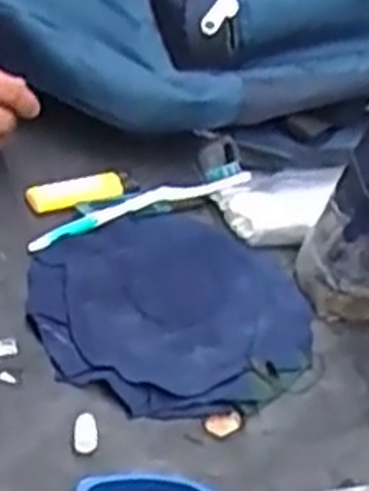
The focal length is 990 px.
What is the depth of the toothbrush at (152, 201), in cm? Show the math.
Edges: (28, 244), (248, 171)
Physical size across the line of sight ~ 16.0 cm
Size in pixels = sqrt((248 - 28)**2 + (244 - 171)**2) = 232 px
Distance from the camera = focal length * physical size / size in pixels = 990 * 16.0 / 232 = 68.3 cm
